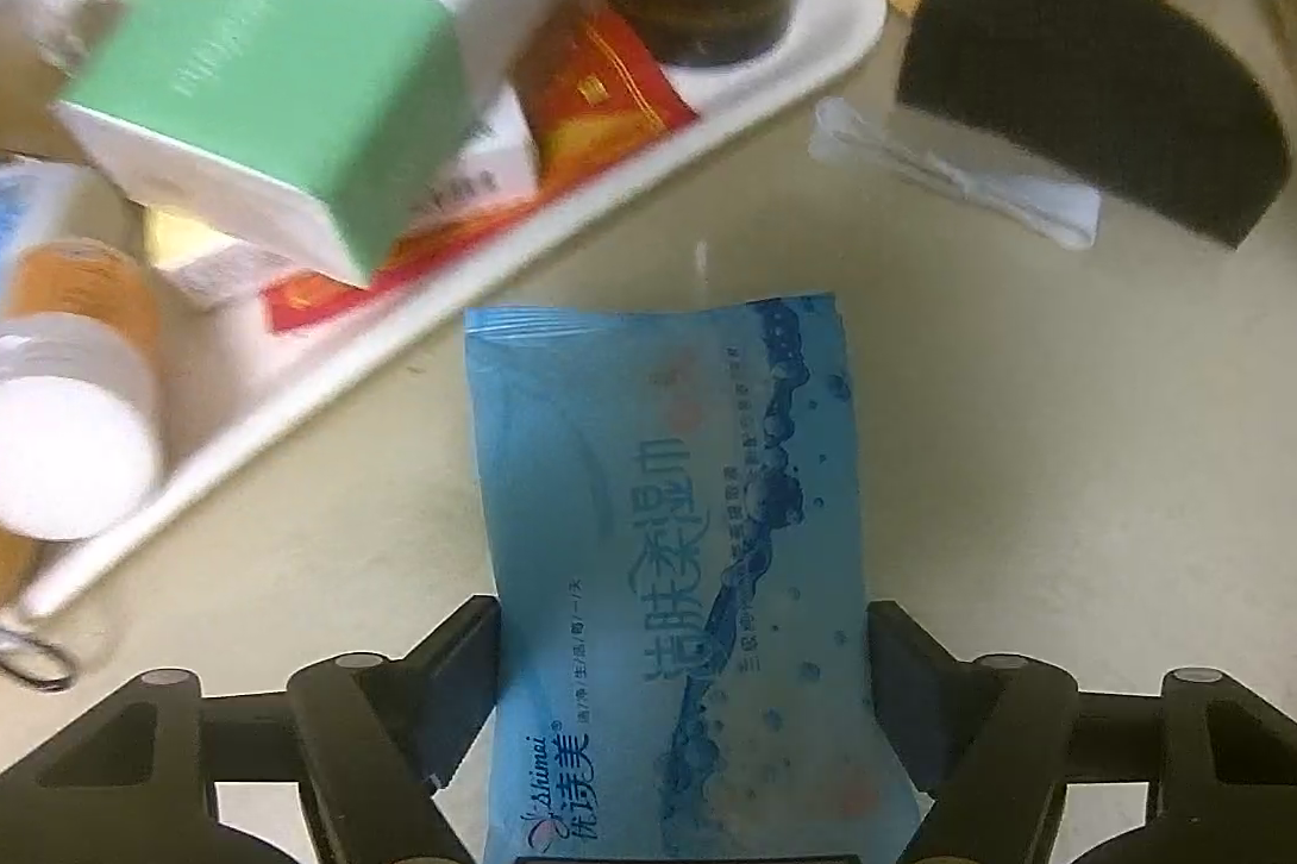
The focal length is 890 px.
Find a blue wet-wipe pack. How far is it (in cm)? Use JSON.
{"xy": [668, 467], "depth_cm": 15.8}
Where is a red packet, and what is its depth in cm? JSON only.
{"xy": [608, 101], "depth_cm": 25.9}
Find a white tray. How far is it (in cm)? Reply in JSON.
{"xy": [245, 387], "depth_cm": 22.0}
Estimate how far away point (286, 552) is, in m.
0.207
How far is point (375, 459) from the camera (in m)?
0.219
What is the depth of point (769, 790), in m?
0.133
